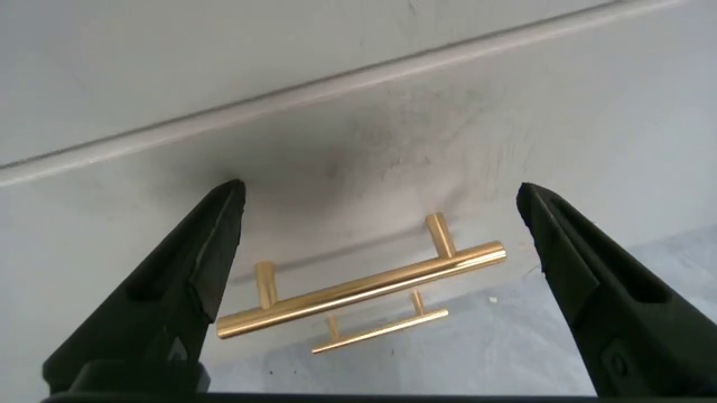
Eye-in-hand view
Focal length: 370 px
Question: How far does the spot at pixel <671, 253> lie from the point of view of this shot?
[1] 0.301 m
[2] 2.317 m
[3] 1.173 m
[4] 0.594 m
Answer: 4

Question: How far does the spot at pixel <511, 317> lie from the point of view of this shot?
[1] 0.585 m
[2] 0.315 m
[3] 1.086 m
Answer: 1

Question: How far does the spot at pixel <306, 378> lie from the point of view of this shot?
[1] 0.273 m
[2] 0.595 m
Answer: 2

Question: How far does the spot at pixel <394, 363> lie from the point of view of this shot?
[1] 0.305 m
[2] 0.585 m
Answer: 2

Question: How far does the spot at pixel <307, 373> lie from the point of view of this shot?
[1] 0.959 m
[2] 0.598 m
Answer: 2

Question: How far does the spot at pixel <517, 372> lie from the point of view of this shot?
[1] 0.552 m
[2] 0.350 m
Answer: 1

